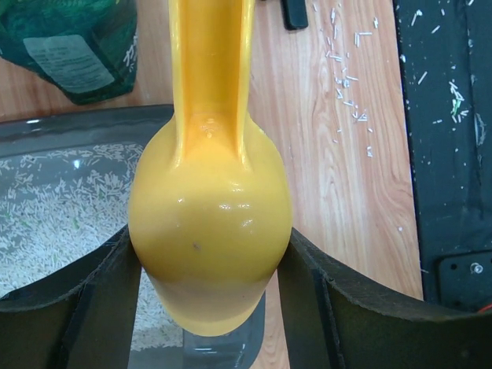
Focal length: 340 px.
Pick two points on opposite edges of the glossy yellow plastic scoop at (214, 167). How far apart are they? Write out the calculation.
Real span: about 4.9 cm
Endpoints: (137, 167), (283, 167)
Span in pixels = 283 - 137 = 146 px
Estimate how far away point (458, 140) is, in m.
0.336
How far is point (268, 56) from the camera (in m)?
0.336
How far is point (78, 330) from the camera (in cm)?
7.6
